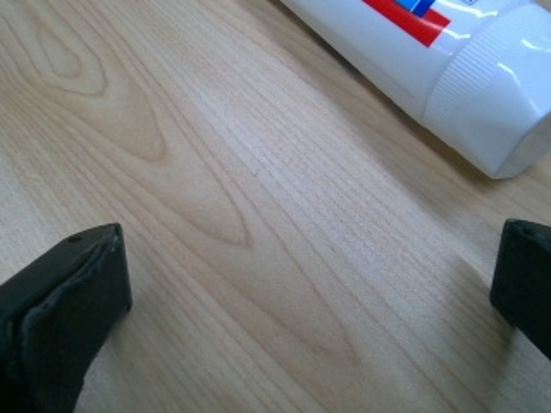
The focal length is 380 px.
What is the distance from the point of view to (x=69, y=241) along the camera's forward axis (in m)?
0.075

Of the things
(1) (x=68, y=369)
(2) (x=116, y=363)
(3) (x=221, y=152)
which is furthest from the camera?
(3) (x=221, y=152)

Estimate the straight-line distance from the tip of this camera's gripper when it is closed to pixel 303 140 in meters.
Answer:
0.029

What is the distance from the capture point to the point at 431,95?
0.326 ft

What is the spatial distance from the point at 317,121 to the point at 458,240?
57 mm

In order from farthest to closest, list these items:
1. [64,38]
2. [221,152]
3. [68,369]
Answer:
[64,38] → [221,152] → [68,369]

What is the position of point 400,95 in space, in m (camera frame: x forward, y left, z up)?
(0.109, -0.037, 0.033)

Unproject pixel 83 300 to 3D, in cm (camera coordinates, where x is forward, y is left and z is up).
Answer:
(6.5, 3.3, -1.6)

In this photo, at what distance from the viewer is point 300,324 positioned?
9.6cm

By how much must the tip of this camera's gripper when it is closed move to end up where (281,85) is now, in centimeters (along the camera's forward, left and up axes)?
(1.8, 0.8, 4.9)

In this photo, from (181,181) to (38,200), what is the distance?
0.042 m

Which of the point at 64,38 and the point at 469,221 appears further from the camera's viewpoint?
the point at 64,38

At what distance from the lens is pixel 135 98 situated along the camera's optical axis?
12.8cm

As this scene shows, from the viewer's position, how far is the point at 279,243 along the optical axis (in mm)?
105

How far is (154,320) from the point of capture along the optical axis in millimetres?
96

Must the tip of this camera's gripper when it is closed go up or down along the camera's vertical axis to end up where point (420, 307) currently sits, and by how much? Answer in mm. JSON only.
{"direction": "down", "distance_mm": 20}

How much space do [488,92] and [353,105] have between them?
0.045 metres

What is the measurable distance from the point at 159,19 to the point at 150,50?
0.69 inches

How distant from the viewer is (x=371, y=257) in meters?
0.103

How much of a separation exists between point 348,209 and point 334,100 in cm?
4.1

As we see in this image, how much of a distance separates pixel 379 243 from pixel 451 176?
0.033 metres

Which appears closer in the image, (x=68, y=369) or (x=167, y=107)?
(x=68, y=369)

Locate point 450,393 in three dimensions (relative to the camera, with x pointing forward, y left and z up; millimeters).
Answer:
(89, -42, -45)

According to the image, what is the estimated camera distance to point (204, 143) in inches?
4.72

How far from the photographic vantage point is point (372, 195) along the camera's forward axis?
11.2 centimetres

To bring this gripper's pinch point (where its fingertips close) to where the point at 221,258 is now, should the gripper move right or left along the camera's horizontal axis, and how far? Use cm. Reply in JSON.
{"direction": "left", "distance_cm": 2.5}

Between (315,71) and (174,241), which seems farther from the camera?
(315,71)
